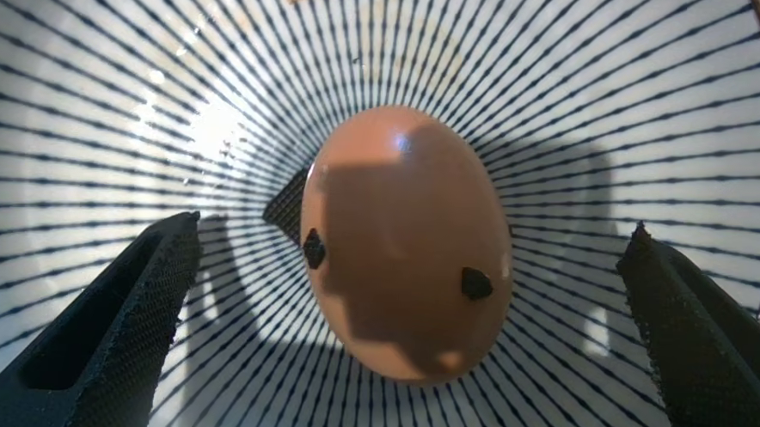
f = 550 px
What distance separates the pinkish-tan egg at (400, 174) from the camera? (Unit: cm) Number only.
10.2
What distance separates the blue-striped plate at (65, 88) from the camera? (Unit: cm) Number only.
12.2
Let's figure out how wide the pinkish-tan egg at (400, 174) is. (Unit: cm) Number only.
4.0
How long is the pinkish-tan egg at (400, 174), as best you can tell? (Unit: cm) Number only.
5.7
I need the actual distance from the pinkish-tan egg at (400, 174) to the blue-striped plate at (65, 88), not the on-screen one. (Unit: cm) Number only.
7.9
